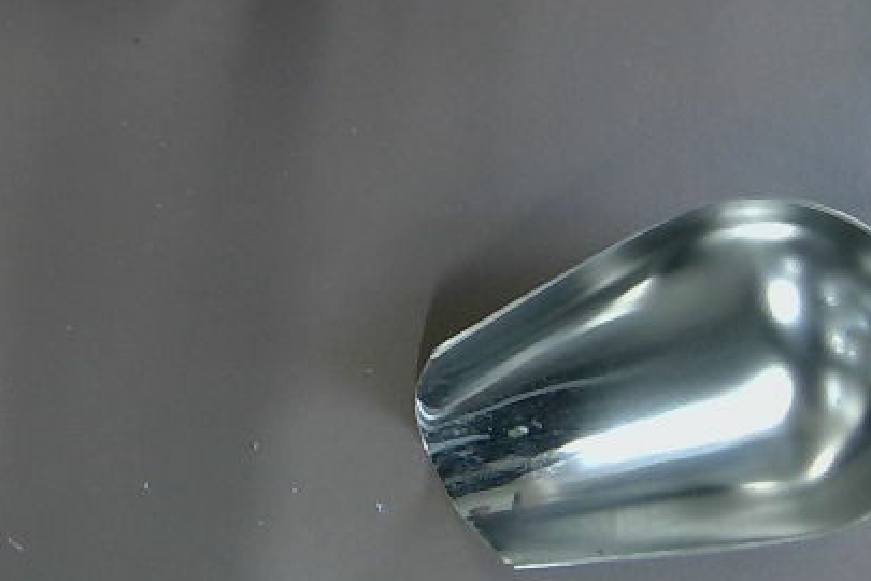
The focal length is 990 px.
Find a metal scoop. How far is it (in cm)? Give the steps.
Position in the image: (695, 390)
Edge pixels: (688, 213), (736, 548)
Size in pixels = √((736 − 688)² + (548 − 213)²) = 338 px
Real size ≈ 10.1 cm
Depth = focal length × real size / size in pixels = 990 × 10.1 / 338 = 29.6 cm
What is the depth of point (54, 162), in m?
0.33
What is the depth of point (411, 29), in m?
0.33
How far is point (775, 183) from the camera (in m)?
0.32
